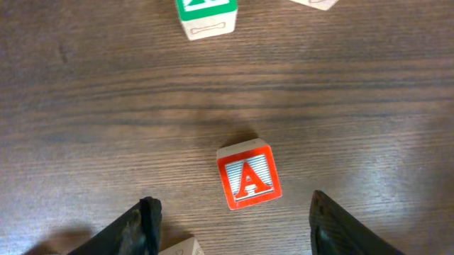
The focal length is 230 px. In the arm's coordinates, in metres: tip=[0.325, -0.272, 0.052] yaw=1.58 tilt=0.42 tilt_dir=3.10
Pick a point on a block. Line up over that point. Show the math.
Block: at (246, 166)
Spot straight below the gripper: (224, 187)
Gap right in the picture ≈ 0.011 m
Gap up in the picture ≈ 0.013 m
Picture right, in the arm's axes = (cos(yaw), sin(yaw)) = (cos(1.58), sin(1.58)) = (-0.009, 1.000)
Picture up, in the arm's axes = (-sin(yaw), cos(yaw)) = (-1.000, -0.009)
Move = gap right * picture right + gap up * picture up = 0.011 * (-0.009, 1.000) + 0.013 * (-1.000, -0.009) = (-0.013, 0.011) m
New position = tip + move = (0.325, -0.272) + (-0.013, 0.011) = (0.312, -0.261) m
Distance to move = sqrt((-0.013)^2 + 0.011^2) = 0.017 m
Already lined up (within 0.02 m)? 0.017 < 0.02, so yes
